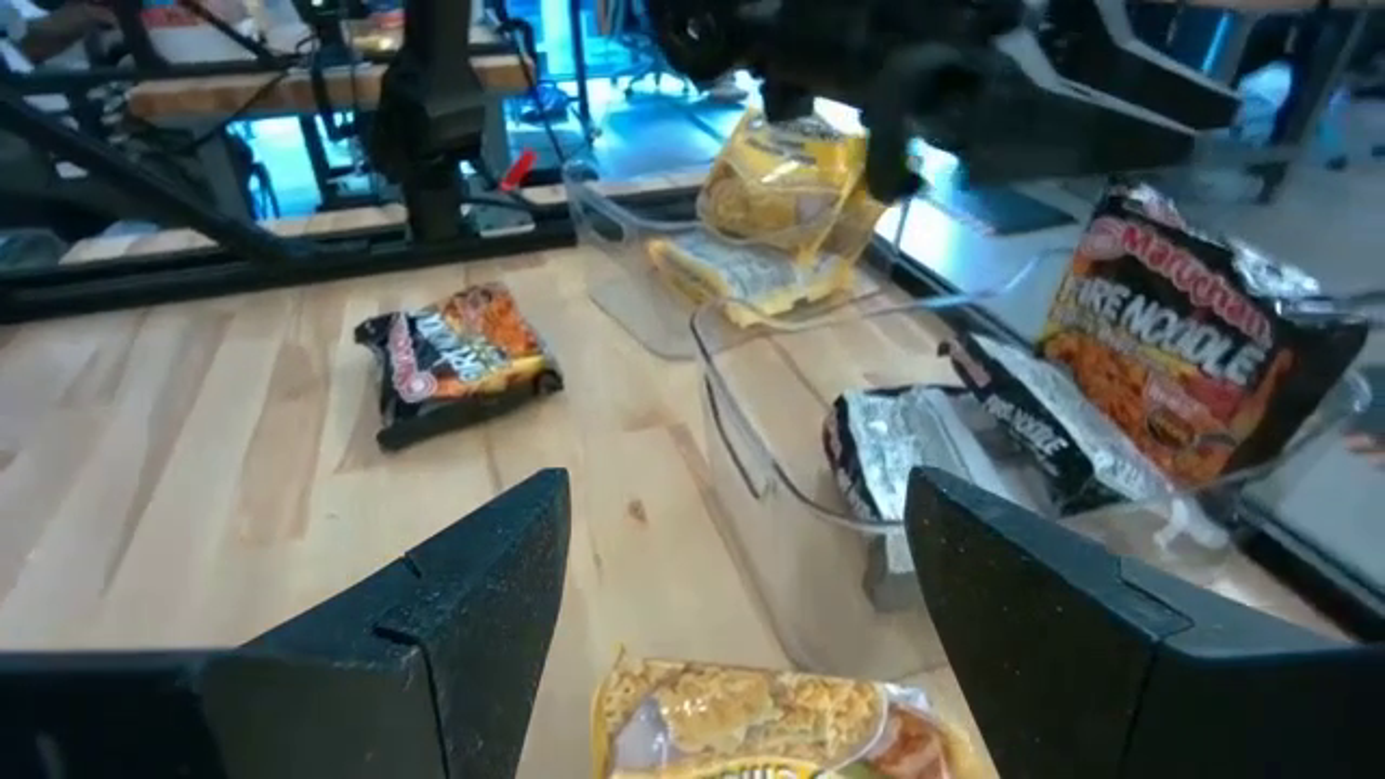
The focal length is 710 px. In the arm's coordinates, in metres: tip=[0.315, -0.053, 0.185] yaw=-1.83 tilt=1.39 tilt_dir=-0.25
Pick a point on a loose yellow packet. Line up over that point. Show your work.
Loose yellow packet: pixel (758, 725)
Spot straight below the gripper: below the image
Offset right in the image ≈ 0.011 m
Offset up in the image ≈ 0.065 m
Image right, in the arm's axes = (cos(yaw), sin(yaw)) = (cos(-1.83), sin(-1.83)) = (-0.256, -0.967)
Image up, in the arm's axes = (-sin(yaw), cos(yaw)) = (0.967, -0.256)
Move = offset right × image right + offset up × image up = 0.011 × (-0.256, -0.967) + 0.065 × (0.967, -0.256) = (0.060, -0.027) m
New position = tip + move = (0.315, -0.053) + (0.060, -0.027) = (0.375, -0.080) m
Distance to move = √(0.060² + (-0.027)²) = 0.066 m
Lined up before moving (within 0.02 m)? 0.066 ≥ 0.02, so no
